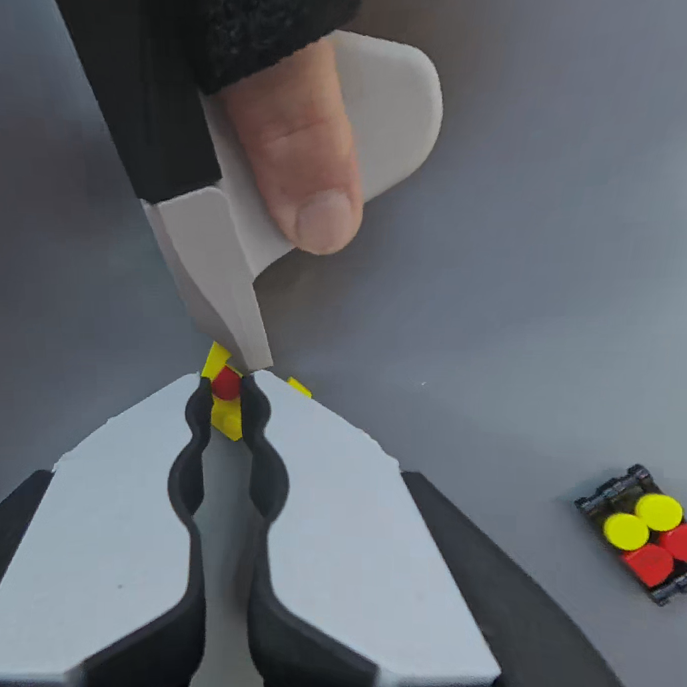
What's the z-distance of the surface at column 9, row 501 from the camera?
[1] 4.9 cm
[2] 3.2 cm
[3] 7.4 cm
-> 3
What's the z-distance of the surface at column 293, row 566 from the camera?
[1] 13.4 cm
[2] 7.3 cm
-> 2
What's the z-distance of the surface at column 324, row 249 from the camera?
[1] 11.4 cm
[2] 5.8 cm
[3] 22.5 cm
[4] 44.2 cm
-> 1
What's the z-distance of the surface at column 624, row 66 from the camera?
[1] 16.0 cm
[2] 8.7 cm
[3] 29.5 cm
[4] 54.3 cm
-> 1
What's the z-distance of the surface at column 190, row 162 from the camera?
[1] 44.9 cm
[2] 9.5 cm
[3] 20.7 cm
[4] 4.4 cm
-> 2
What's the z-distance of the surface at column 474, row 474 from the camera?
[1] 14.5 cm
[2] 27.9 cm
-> 1
